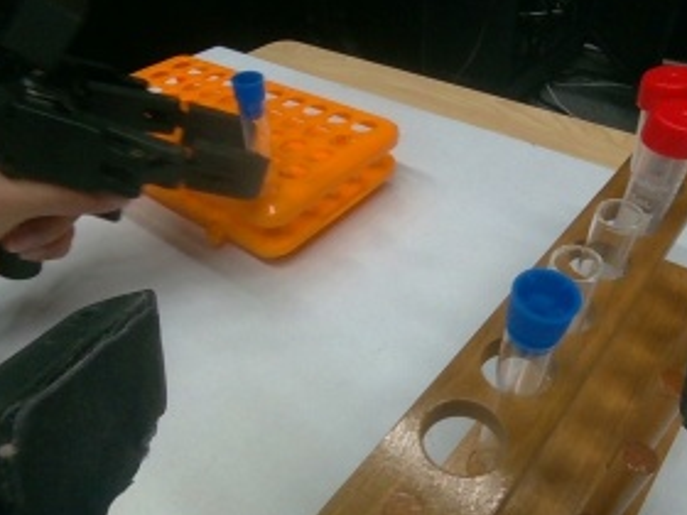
1. Suppose a person claims the blue cap at pixel x=545, y=295 is closer to the lens than the blue-capped test tube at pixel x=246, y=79. Is that person right or wrong?
Right.
2. Suppose the image is rotated so its right edge becomes the top edge. Would the blue cap at pixel x=545, y=295 be below or above the blue-capped test tube?
Above.
3. Moving the blue cap at pixel x=545, y=295 only sideways to close the gap with the blue-capped test tube, does it go left or right?
Left.
4. Which is safer from a crop that removes the bottom part of the photo, the blue cap at pixel x=545, y=295 or the blue-capped test tube?
The blue-capped test tube.
5. If the camera panned left, would the wooden tube rack at pixel x=467, y=513's distance from the centre of the view grow?
Yes.
